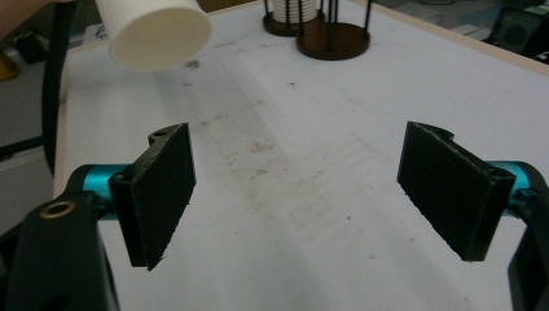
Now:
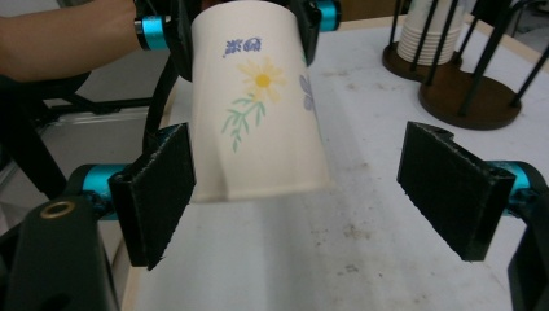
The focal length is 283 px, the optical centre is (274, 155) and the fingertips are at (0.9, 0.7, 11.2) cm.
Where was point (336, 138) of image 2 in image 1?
[233, 89]
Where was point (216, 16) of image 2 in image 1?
out of view
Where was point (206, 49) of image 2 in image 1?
out of view
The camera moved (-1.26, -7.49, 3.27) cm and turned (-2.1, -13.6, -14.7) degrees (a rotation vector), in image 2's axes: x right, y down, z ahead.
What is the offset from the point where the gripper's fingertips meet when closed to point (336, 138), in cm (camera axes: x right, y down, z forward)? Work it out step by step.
In image 1: (233, 89)
Lens distortion: small
Without the rotation = (233, 89) rotated by (2.1, 13.6, 14.7) degrees = (319, 78)
Shift in y = 78 - 138 = -60 px
Pixels from centre = 78 - 155 = -77 px
Depth = (focal length * move down - pixels from centre * move ahead) / shift = (283 * (-7.49) - (-77) * 3.27) / (-60) = (-2119.67 - (-251.79)) / (-60) = -1867.88 / (-60) = 31.1 cm
Right of the camera = (x - centre x) * depth / focal length = (336 - 274) * 31.1 / 283 = 6.8 cm
Down from the camera = (y - centre y) * depth / focal length = (138 - 155) * 31.1 / 283 = -1.9 cm
From the fingertips = (right, down, depth) - fingertips = (6.8, -1.9, 31.1) - (0.9, 0.7, 11.2) = (5.9, -2.6, 19.9) cm
Would closing now pinch that exact spot? no
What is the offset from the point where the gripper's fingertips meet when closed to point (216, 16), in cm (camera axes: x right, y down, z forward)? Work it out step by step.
In image 1: out of view, so can't triangulate
Depth: about 14.0 cm
Right of the camera = (x - centre x) * depth / focal length = (216 - 274) * 14.0 / 283 = -2.9 cm
Down from the camera = (y - centre y) * depth / focal length = (16 - 155) * 14.0 / 283 = -6.9 cm
From the fingertips = (right, down, depth) - fingertips = (-2.9, -6.9, 14.0) - (0.9, 0.7, 11.2) = (-3.8, -7.6, 2.8) cm
Would closing now pinch that exact spot? no
